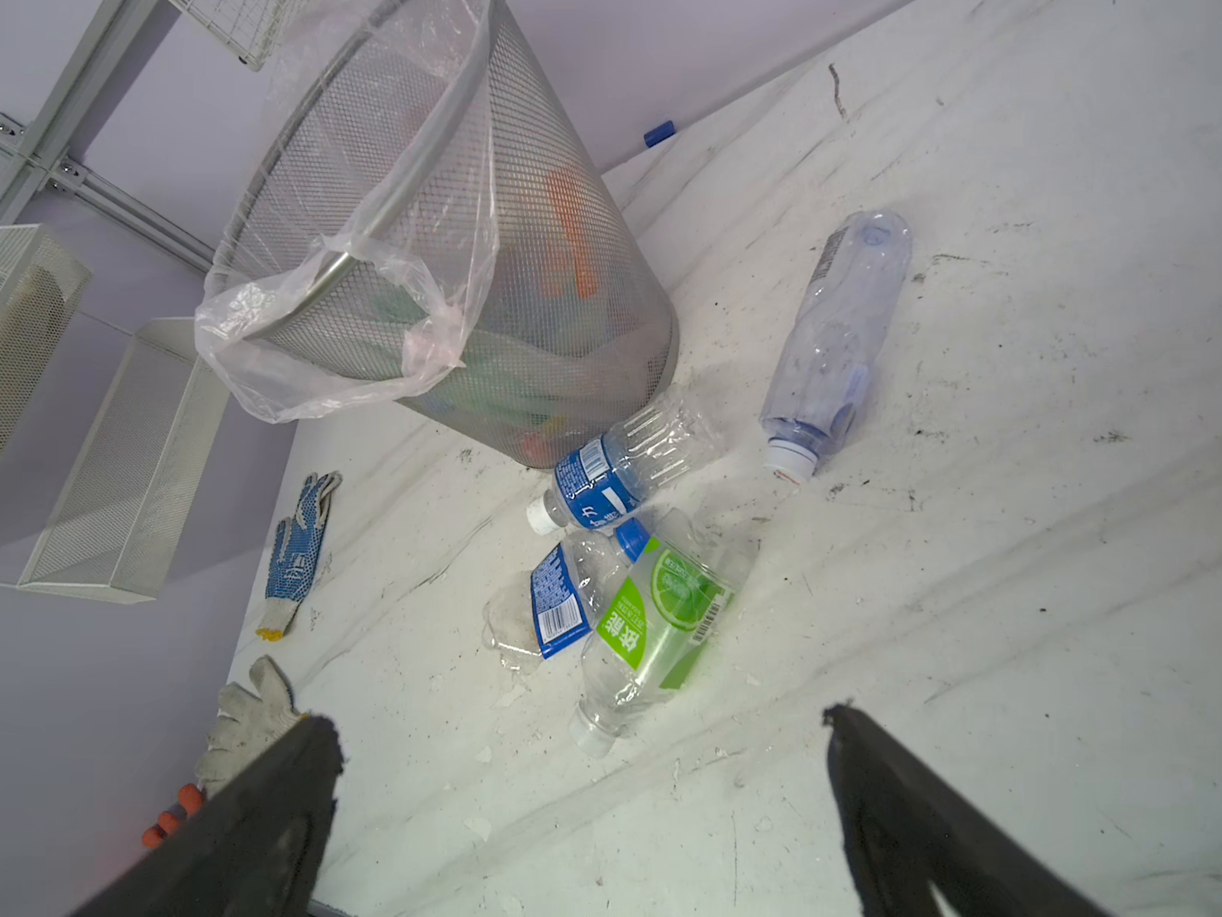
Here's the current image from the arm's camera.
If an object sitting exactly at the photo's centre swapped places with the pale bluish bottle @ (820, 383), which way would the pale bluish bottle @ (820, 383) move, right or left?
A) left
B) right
A
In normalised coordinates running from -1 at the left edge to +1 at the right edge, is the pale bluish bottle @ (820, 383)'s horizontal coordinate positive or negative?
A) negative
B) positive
B
